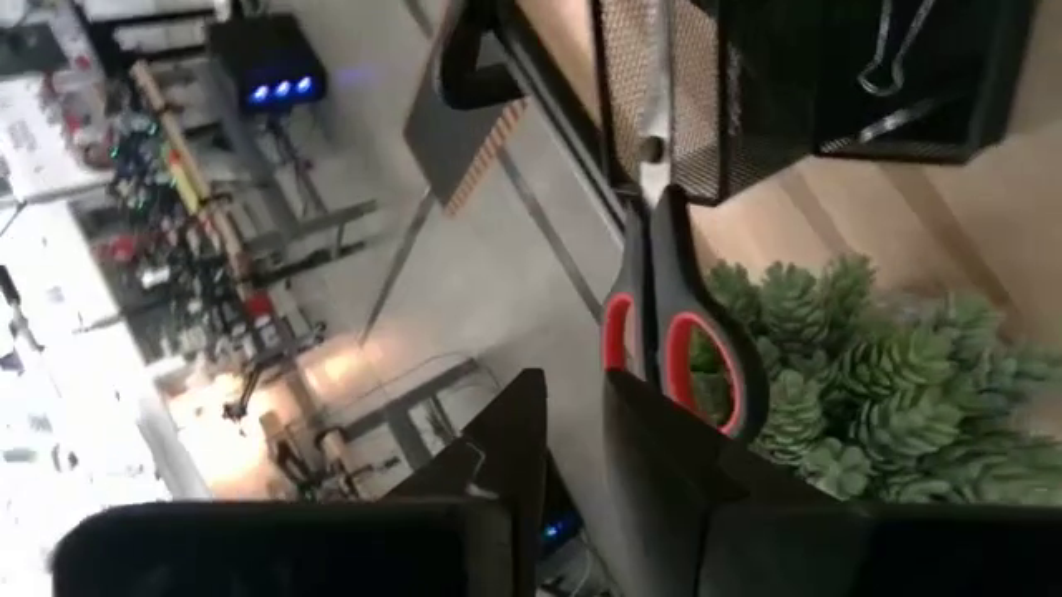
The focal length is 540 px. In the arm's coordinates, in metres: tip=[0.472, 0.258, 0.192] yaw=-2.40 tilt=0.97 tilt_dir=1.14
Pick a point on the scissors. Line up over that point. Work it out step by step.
Scissors: at (657, 289)
Spot straight below the gripper: (983, 157)
Error right in the image ≈ -0.041 m
Error up in the image ≈ -0.030 m
Image right, in the arm's axes = (cos(yaw), sin(yaw)) = (cos(-2.40), sin(-2.40)) = (-0.737, -0.675)
Image up, in the arm's axes = (-sin(yaw), cos(yaw)) = (0.675, -0.737)
Move = error right × image right + error up × image up = -0.041 × (-0.737, -0.675) + (-0.030) × (0.675, -0.737) = (0.010, 0.050) m
Goal = tip + move = (0.472, 0.258) + (0.010, 0.050) = (0.482, 0.308) m
Length of the move = √(0.010² + 0.050²) = 0.051 m
Lined up before the move (within 0.02 m)? 0.051 ≥ 0.02, so no
